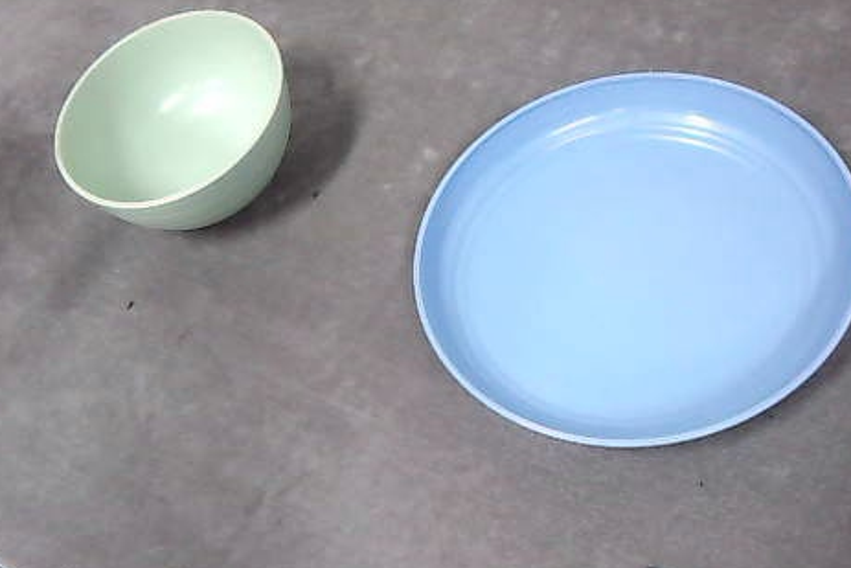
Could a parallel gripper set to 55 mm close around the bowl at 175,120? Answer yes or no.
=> No.
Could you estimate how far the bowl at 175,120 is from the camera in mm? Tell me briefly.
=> Its depth is about 509 mm.
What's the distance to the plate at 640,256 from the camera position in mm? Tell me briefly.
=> 399 mm or so.
